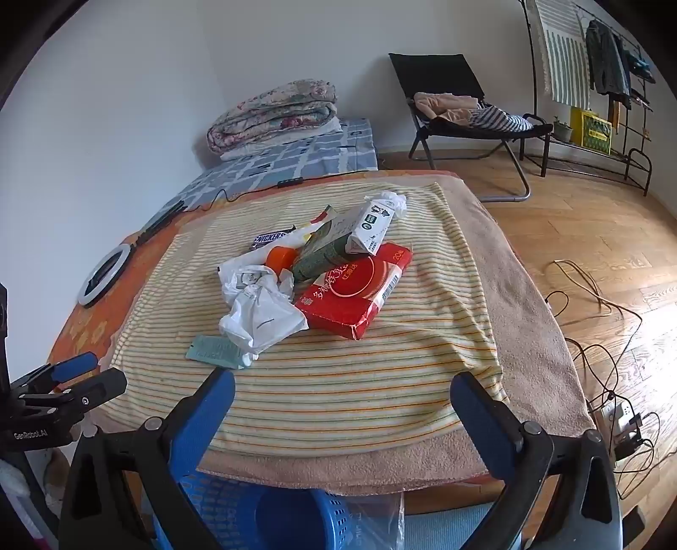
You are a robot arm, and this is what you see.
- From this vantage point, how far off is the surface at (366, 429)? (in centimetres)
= 19.5
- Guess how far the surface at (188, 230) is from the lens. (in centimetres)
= 53.0
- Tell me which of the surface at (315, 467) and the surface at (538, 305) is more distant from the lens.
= surface at (538, 305)
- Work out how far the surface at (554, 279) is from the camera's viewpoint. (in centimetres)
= 61.6
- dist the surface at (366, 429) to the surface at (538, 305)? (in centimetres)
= 23.8
